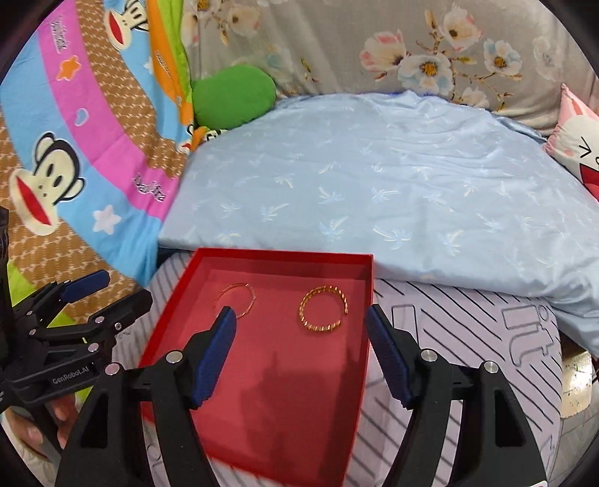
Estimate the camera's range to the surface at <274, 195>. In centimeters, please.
Around 38.2 centimeters.

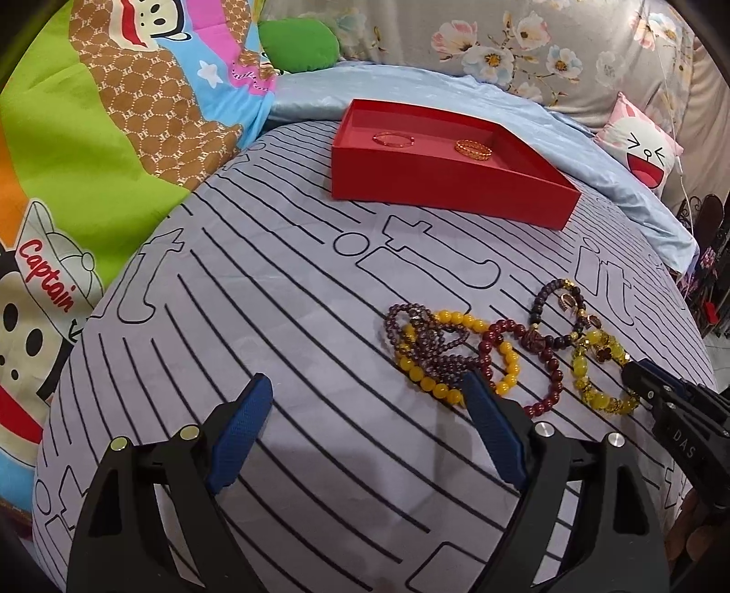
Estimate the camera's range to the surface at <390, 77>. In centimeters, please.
Around 67.8 centimeters.

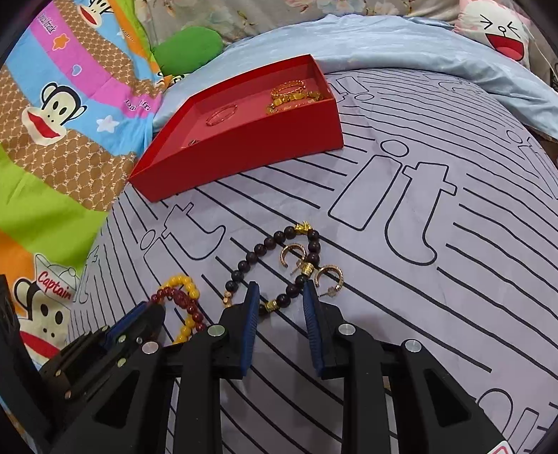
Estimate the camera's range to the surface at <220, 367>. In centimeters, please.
Around 6.3 centimeters.

